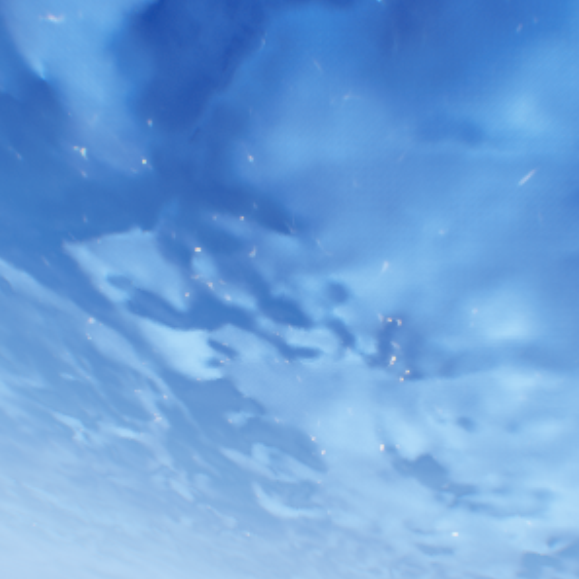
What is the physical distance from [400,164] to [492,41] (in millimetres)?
2031

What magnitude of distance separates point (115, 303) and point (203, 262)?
315 cm

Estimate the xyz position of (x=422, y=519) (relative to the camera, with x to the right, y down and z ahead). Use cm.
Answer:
(409, 714, 1851)

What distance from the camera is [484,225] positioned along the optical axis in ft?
30.5

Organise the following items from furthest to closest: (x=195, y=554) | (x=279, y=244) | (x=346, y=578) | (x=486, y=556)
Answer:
(x=195, y=554) → (x=346, y=578) → (x=486, y=556) → (x=279, y=244)

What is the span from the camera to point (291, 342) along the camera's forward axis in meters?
13.1

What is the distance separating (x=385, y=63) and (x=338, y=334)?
5.79 m

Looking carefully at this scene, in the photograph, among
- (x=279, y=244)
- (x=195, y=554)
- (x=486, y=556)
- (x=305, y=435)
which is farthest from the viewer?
(x=195, y=554)

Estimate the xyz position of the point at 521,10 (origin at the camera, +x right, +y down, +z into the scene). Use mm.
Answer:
(2469, -2912, 7027)

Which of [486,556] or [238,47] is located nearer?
[238,47]

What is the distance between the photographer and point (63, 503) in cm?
3005

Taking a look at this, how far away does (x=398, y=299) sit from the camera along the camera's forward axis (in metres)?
11.1

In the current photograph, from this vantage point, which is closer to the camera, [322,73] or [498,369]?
[322,73]

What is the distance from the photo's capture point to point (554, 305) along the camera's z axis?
10.1 meters

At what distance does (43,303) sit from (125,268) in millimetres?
3367

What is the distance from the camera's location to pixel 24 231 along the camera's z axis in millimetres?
12848

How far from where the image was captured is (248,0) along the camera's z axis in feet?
25.8

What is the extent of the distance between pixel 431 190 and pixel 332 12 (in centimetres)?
277

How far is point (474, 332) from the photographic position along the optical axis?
11179mm

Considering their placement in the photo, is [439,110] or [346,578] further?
[346,578]

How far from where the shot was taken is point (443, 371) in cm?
1234

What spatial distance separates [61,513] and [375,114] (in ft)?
99.7

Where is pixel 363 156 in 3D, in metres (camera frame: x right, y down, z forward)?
(1.04, -1.80, 9.03)
